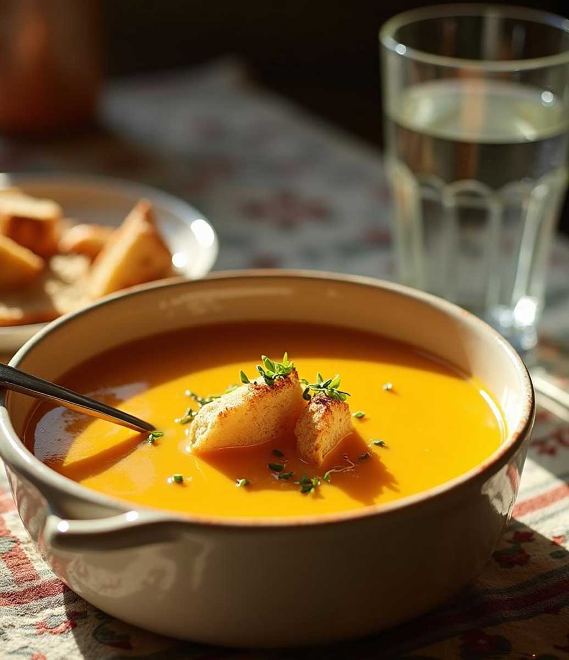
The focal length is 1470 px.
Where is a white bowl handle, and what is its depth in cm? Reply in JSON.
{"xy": [110, 532], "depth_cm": 38.7}
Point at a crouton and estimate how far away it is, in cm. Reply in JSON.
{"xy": [247, 415], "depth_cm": 44.9}
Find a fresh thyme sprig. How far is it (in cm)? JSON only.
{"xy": [271, 370], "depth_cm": 46.2}
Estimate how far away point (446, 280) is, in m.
0.67
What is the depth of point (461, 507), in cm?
40.2
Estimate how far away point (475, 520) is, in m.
0.41
